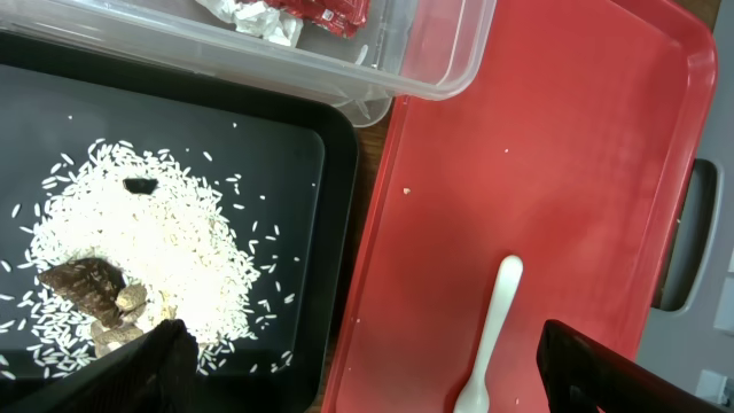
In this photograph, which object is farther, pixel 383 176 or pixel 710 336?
pixel 710 336

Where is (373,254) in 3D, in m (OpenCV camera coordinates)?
(0.004, 0.032, 0.260)

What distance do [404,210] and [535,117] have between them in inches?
5.18

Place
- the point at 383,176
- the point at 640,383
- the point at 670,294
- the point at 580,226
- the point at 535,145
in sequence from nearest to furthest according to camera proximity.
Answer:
the point at 640,383 → the point at 383,176 → the point at 535,145 → the point at 580,226 → the point at 670,294

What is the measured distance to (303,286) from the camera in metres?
0.246

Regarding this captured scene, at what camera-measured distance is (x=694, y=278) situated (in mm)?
343

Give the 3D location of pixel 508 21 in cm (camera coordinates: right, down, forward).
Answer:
(10.4, -13.7, 27.2)

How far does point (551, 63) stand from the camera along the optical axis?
0.952 feet

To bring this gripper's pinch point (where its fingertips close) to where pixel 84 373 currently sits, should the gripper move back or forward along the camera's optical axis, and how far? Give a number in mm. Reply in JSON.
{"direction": "back", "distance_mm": 30}

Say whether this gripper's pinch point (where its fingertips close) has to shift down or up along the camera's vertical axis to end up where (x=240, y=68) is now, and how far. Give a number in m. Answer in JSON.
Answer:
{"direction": "up", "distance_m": 0.096}

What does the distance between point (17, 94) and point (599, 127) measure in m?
0.395

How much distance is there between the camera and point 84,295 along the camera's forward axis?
18.0cm

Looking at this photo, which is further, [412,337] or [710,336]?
[710,336]

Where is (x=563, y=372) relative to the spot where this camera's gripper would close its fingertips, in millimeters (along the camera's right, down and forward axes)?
(45, 3, -12)

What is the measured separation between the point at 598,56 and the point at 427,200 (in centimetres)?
19.4

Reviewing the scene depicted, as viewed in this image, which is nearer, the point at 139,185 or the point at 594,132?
the point at 139,185

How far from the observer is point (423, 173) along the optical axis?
0.265 meters

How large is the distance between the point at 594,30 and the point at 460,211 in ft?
0.619

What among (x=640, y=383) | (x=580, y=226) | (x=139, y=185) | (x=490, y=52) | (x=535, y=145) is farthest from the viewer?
(x=580, y=226)

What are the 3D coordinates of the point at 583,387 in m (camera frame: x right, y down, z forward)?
(0.045, 0.037, 0.077)

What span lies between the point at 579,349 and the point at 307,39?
211 millimetres

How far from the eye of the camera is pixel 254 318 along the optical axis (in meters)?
0.238

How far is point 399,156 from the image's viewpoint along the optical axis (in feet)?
0.842

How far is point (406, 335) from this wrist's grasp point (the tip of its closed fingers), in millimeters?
196

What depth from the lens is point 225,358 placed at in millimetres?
236

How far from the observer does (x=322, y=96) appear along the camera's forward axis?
0.743 feet

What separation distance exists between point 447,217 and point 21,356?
0.880 feet
